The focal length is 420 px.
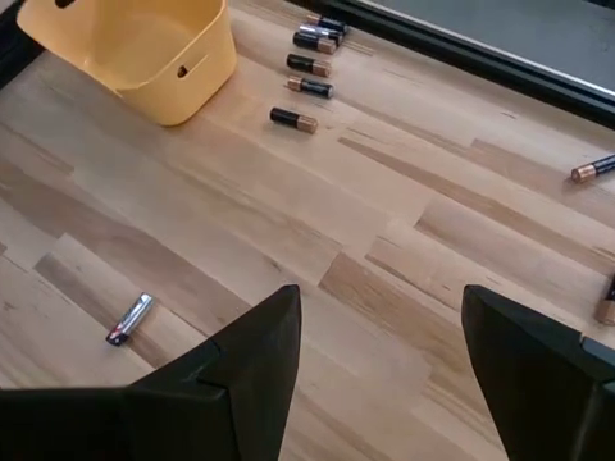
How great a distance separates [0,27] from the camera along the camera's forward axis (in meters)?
0.56

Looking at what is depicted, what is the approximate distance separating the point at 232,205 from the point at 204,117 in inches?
4.65

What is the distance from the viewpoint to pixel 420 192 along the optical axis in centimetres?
38.3

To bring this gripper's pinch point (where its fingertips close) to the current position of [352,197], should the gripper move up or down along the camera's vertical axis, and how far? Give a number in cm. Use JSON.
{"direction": "up", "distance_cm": 5.0}

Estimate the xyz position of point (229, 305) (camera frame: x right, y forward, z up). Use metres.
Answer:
(-0.067, 0.375, -0.066)

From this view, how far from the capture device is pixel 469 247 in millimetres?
354

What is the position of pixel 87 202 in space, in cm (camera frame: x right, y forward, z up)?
(-22.3, 44.9, 2.8)

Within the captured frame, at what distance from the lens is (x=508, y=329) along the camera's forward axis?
0.08 meters

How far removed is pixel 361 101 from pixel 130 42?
301 millimetres

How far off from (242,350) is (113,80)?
0.53m

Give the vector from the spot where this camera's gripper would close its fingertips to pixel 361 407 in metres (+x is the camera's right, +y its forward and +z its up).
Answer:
(0.022, 0.215, -0.120)

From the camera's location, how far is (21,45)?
0.55 m

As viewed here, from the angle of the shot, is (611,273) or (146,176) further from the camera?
(146,176)

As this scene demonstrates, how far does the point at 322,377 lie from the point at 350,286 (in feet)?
0.26

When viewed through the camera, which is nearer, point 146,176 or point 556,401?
point 556,401

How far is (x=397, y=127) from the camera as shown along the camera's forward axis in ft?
1.36

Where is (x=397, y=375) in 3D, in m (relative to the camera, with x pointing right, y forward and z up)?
(0.072, 0.326, -0.116)

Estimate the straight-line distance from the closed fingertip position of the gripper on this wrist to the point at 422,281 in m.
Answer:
0.26

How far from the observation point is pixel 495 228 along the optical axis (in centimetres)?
35.6

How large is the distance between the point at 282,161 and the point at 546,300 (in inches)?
10.76

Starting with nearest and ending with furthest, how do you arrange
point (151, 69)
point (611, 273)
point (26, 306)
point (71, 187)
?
1. point (611, 273)
2. point (26, 306)
3. point (71, 187)
4. point (151, 69)

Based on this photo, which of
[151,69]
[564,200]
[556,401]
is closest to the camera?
[556,401]

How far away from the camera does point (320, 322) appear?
354mm

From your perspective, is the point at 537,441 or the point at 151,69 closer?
the point at 537,441

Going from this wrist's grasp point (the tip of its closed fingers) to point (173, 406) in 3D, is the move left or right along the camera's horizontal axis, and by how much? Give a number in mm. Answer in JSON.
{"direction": "left", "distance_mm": 36}

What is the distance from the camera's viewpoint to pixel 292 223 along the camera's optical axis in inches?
15.55

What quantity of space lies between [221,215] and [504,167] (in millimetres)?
274
